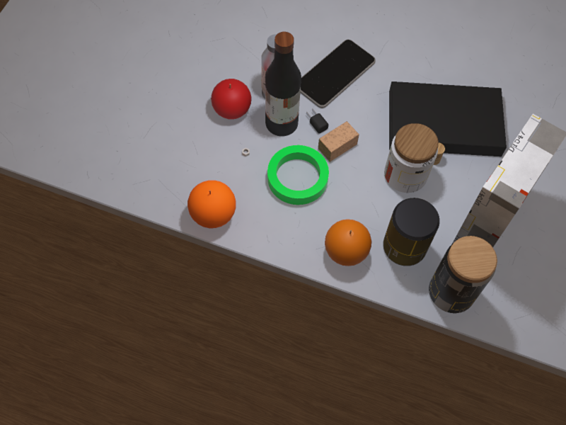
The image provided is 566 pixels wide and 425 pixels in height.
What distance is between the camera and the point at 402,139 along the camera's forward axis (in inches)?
47.19

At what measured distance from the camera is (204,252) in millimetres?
2062

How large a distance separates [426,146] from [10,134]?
2.406 feet

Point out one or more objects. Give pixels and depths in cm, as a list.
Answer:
- can (410, 231): 112.9 cm

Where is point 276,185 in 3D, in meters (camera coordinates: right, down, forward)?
(-0.010, -0.045, 1.258)

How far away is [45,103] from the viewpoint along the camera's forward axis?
1354 millimetres

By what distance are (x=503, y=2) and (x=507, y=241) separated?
531 mm

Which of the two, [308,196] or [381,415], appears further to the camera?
[381,415]

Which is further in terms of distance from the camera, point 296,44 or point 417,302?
point 296,44

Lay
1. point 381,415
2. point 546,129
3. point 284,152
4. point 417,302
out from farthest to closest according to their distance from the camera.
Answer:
point 381,415 → point 284,152 → point 417,302 → point 546,129

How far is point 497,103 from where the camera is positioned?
1.331 meters

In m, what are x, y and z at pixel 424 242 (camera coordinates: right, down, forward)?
(0.218, 0.046, 1.138)

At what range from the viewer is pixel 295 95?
1.234m

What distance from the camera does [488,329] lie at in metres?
1.176

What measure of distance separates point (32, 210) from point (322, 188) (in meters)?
1.161

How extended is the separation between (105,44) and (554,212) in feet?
2.898

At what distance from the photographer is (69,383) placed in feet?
6.206

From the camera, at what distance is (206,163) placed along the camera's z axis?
130.3 cm
